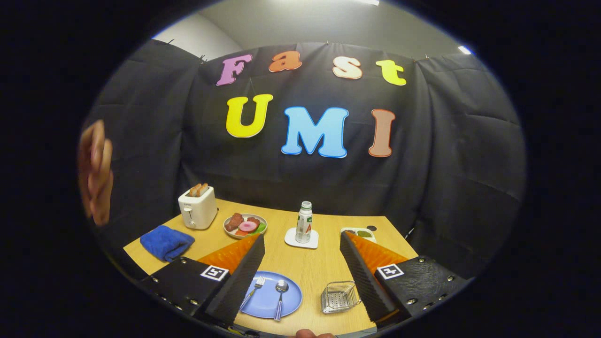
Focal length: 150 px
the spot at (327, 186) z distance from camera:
806 mm
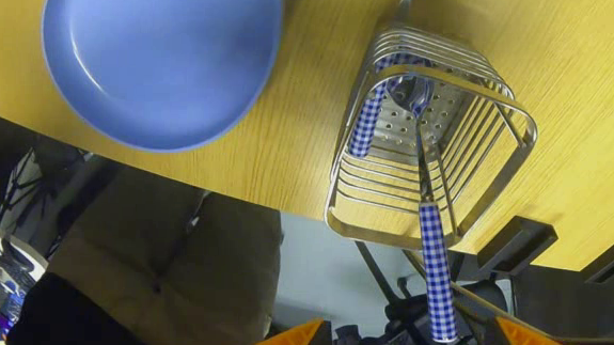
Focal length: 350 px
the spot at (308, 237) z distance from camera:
1262 mm
